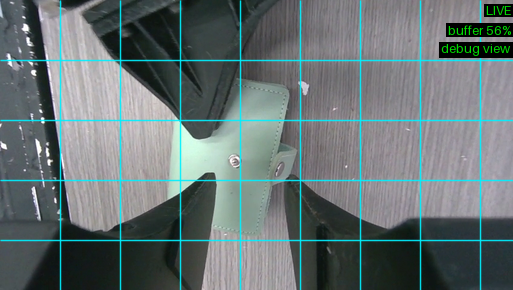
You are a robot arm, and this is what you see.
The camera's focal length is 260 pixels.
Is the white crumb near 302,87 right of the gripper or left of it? right
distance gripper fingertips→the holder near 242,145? approx. 2.9 cm
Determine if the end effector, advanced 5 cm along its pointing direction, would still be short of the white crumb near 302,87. yep
